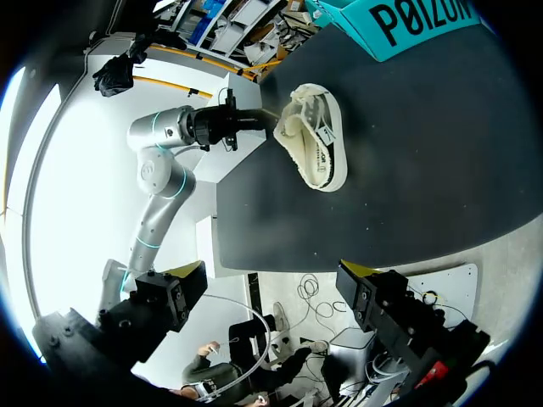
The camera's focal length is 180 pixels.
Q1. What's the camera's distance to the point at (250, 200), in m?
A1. 0.558m

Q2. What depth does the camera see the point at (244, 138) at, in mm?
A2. 505mm

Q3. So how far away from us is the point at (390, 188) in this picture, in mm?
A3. 244mm

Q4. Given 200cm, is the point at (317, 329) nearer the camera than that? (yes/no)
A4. yes

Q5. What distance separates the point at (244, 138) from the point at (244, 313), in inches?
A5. 67.8in

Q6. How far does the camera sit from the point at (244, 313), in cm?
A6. 157.2cm

